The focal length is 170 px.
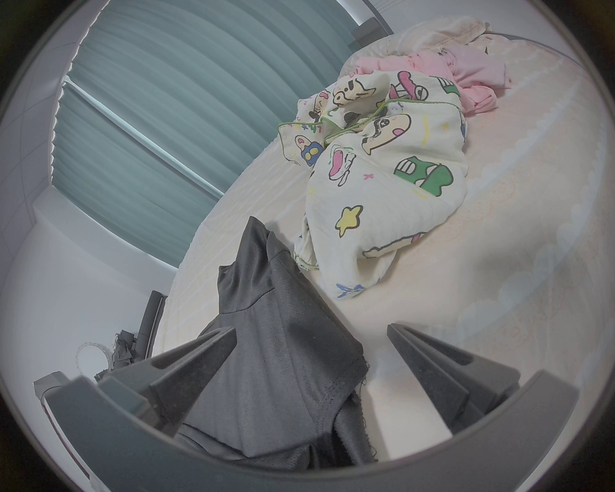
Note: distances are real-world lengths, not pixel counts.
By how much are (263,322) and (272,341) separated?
2.6 cm

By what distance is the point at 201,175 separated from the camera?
4.346ft

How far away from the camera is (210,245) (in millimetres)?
558

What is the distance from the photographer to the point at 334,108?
5.94 inches

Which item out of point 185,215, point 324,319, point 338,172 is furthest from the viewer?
point 185,215

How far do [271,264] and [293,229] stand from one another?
7.1 cm

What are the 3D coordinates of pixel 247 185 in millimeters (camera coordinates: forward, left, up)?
(612, 234, 236)

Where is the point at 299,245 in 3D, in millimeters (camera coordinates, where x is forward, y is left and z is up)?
(134, 7, 0)

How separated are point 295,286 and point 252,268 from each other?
100 mm

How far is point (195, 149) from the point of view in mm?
1154

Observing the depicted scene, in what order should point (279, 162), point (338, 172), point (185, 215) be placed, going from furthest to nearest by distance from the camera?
1. point (185, 215)
2. point (279, 162)
3. point (338, 172)

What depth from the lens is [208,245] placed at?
1.907 feet

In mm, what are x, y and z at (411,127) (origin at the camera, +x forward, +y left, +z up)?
(103, -84, 95)

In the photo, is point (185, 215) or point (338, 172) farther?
point (185, 215)

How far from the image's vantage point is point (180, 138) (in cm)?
104.8

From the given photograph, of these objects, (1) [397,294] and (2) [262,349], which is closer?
(1) [397,294]

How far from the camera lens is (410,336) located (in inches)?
2.68

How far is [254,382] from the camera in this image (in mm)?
134

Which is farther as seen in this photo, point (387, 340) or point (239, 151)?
point (239, 151)

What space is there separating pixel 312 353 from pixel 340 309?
4.1 centimetres

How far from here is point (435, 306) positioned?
0.267 ft

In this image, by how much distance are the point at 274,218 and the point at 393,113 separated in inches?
8.97
